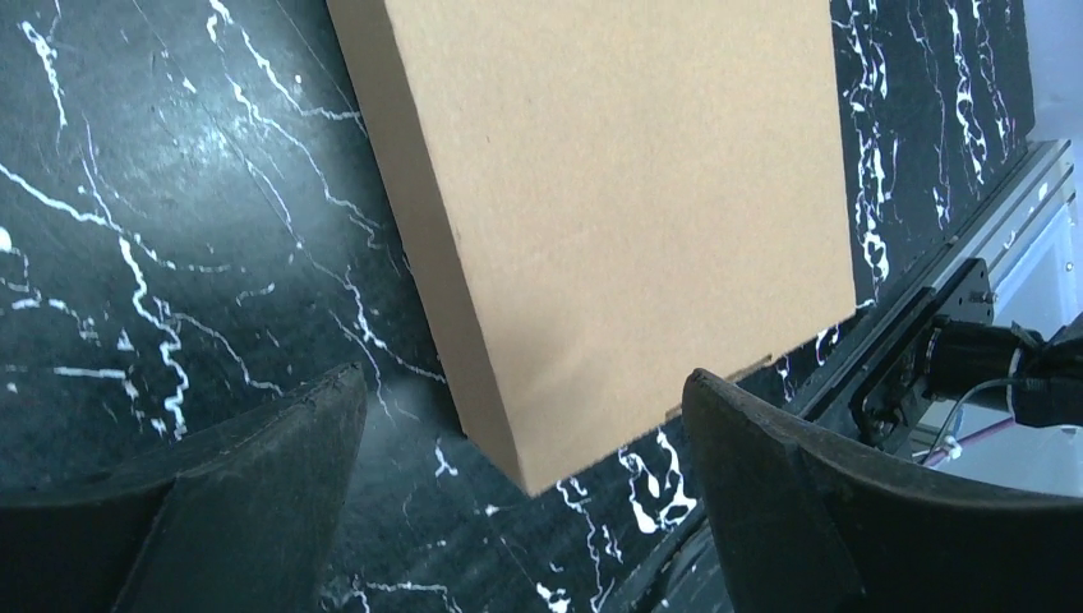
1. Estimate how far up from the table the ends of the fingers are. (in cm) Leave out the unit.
8.5
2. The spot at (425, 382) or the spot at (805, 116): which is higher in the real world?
spot at (805, 116)
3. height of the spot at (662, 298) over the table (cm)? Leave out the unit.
6.5
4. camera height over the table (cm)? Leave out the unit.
21.1
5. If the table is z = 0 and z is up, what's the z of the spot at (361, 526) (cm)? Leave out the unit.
0.0
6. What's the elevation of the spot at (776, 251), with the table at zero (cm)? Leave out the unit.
6.8
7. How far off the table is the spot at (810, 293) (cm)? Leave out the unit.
6.9
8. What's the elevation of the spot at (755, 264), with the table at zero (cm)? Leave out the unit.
6.8
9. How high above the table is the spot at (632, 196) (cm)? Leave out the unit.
6.5
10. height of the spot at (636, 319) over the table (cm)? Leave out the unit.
6.5
